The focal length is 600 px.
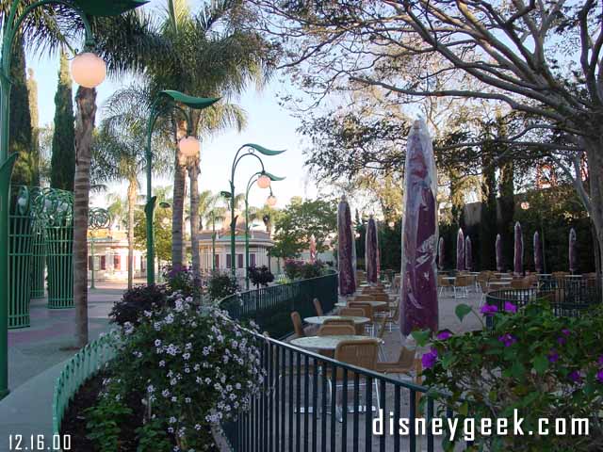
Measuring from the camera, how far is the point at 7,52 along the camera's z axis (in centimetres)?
734

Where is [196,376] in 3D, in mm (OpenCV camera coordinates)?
(-774, 1108, 4426)

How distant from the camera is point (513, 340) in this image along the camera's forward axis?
7.45ft

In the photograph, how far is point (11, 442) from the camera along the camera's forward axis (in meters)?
5.18

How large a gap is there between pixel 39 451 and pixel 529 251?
3029cm

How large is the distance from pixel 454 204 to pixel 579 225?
721 centimetres

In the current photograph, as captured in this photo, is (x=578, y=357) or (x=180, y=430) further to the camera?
(x=180, y=430)

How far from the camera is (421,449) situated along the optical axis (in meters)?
5.25

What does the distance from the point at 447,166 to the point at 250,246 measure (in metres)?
46.7

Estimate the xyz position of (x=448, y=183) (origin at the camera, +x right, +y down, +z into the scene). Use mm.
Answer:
(5101, -1493, 20906)

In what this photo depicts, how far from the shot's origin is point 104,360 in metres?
8.18

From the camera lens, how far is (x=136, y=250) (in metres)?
71.6

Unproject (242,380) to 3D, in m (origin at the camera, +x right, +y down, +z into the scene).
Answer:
(-0.43, 1.14, 4.43)

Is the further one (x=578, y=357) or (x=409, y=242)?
(x=409, y=242)

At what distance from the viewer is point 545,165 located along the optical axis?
15.6 meters

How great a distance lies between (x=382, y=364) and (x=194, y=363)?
3.19m

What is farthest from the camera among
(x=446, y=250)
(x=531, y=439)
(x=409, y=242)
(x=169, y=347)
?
(x=446, y=250)

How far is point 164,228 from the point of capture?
196 feet

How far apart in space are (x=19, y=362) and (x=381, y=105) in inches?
517

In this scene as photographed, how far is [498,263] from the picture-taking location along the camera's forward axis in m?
28.9

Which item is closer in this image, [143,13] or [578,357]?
[578,357]

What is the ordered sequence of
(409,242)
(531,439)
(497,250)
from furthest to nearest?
(497,250) > (409,242) > (531,439)

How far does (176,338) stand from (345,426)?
180 cm
